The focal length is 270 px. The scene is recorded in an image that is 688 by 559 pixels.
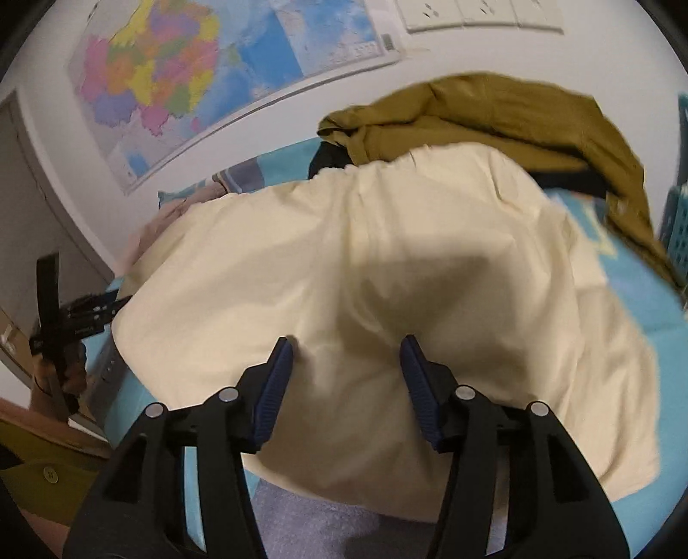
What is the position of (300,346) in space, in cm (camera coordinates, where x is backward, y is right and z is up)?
(-12.4, -2.1, -3.0)

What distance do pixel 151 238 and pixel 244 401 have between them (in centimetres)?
53.1

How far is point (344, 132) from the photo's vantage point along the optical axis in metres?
0.328

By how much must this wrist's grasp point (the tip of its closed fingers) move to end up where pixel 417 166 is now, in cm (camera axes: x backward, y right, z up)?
(-5.3, 5.4, 12.6)

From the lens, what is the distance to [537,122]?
0.172 metres

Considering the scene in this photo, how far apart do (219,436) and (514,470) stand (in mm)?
85

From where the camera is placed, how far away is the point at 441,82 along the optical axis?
0.224 meters

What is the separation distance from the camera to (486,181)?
0.164 m

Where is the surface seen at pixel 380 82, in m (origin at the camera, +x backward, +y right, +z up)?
(-0.318, 0.055, 0.308)

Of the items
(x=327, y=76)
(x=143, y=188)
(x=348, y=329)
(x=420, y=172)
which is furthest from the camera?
(x=143, y=188)

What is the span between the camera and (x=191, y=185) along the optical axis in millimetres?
569

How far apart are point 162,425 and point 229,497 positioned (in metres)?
0.034

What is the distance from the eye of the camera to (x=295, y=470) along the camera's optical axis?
93 millimetres

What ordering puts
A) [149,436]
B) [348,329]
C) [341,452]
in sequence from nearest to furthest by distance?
[149,436], [341,452], [348,329]

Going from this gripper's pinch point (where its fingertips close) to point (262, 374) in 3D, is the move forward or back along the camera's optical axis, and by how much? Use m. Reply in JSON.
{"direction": "back", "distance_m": 0.041}

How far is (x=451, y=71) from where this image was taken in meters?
0.270

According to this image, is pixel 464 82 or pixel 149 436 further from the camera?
pixel 464 82

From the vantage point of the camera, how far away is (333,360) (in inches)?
4.62

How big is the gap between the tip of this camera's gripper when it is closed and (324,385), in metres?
0.023

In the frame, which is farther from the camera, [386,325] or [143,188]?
[143,188]

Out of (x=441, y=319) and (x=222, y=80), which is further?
(x=222, y=80)

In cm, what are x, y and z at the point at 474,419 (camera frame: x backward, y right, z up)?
(-6.2, 3.7, -3.9)

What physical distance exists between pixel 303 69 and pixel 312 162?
0.172 m

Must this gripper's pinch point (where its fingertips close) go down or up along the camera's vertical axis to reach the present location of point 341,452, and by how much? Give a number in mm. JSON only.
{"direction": "down", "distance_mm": 34}

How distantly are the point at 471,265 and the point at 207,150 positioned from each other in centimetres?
58.8

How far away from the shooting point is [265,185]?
0.478 m

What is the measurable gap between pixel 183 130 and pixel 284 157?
27.4 cm
